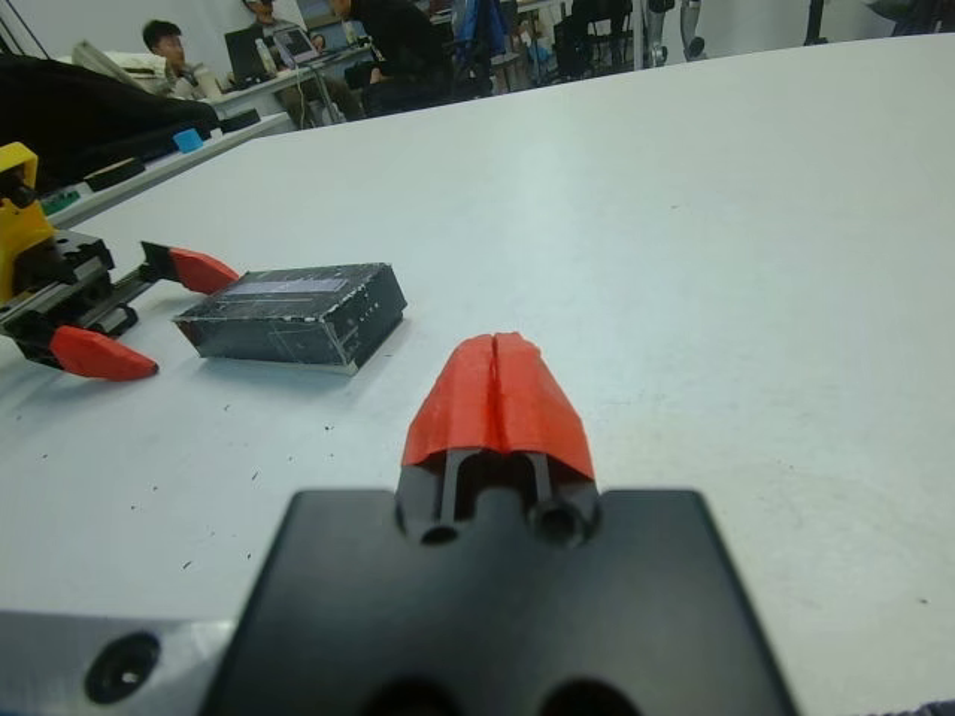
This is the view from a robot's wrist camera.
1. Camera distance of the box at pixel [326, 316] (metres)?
Somewhere near 0.185 metres.
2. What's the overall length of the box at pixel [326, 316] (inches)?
My estimate is 4.9 inches.
